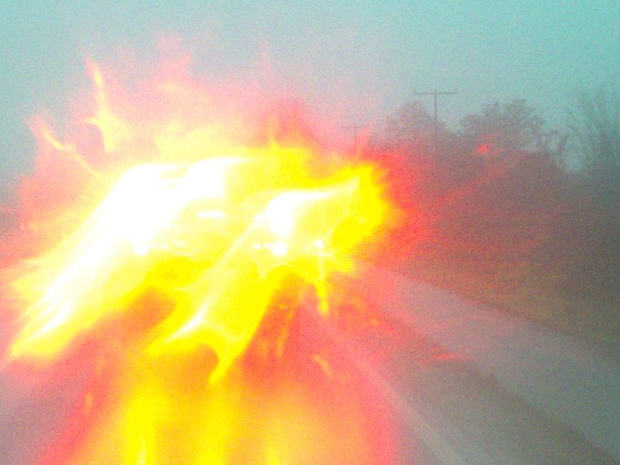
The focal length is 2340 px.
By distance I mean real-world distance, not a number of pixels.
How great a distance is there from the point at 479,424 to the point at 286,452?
4.73m

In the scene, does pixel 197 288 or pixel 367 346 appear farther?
pixel 367 346

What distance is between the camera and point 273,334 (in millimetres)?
21905

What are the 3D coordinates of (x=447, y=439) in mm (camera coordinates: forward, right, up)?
(15470, 904, -1357)

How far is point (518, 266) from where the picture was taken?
4897 centimetres

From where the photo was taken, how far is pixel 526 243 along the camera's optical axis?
4991 centimetres

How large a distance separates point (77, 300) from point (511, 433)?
567 cm

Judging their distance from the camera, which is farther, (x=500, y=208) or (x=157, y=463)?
(x=500, y=208)

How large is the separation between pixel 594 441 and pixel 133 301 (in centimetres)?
651

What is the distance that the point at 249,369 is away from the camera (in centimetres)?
2204

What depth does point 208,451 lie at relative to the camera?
71.4 feet

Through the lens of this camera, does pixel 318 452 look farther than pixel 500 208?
No

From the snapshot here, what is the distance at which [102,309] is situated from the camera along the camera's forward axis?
21764 mm

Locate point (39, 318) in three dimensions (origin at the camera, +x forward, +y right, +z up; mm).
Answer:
(21672, -2509, -789)

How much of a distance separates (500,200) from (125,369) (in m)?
33.6

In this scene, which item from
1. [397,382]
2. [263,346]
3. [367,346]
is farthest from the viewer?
[367,346]

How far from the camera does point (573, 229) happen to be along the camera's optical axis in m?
50.7

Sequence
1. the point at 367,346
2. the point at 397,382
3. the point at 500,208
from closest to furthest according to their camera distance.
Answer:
the point at 397,382 → the point at 367,346 → the point at 500,208

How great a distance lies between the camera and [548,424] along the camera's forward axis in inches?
708

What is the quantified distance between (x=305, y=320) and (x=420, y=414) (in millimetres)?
4669

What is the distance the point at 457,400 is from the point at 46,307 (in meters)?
4.29

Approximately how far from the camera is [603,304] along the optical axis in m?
36.3

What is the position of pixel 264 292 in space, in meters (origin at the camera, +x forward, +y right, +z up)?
(21.81, -0.42, -0.55)
